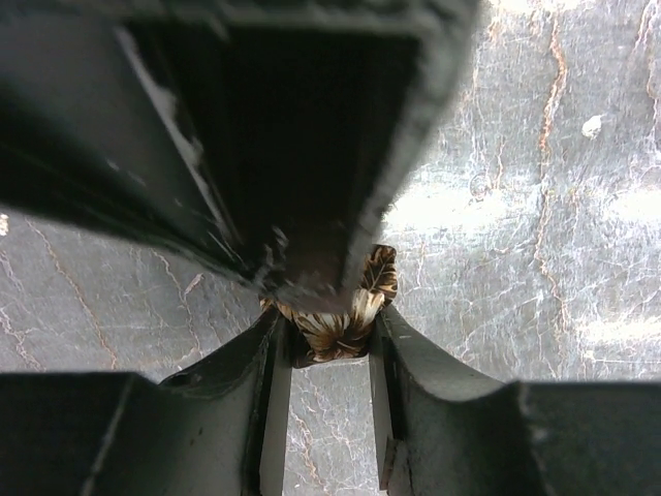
Prompt: How much more depth does the spot at (167,261) have than the small coil at (337,322)? I need it in inches. Reply in plain English.
Response: The spot at (167,261) sits deeper in the scene than the small coil at (337,322), by 1.1 inches.

Prompt: How far off is the spot at (273,203) from whoever took this picture? I need it in inches. Reply in plain English.
Response: Relative to the camera, the spot at (273,203) sits at a depth of 2.4 inches.

Prompt: What is the depth value of the spot at (208,438)? I need it in inches. Reply in plain English.
Response: From the viewpoint of this photo, the spot at (208,438) is 2.0 inches away.

